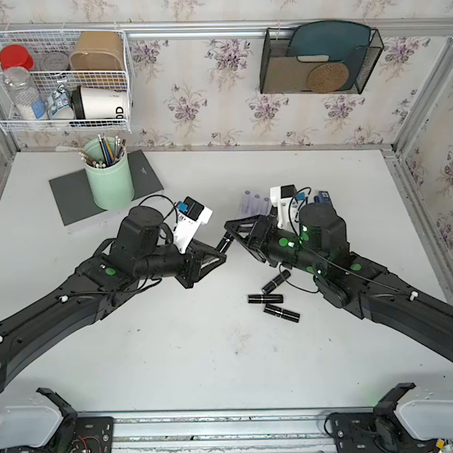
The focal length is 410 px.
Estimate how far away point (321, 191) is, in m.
1.093
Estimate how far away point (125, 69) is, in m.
0.924
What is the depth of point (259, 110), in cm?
118.4
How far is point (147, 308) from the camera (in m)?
0.913
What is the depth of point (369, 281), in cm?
57.1
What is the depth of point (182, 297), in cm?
92.7
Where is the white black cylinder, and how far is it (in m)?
(88, 103), 0.940 m
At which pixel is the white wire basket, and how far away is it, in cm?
(60, 81), 95.7 cm
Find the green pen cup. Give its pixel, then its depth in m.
(108, 166), 0.920 m
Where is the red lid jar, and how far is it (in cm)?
(10, 55), 92.6 cm
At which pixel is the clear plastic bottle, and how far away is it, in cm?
(22, 97), 92.8 cm
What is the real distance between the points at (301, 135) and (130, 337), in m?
0.768
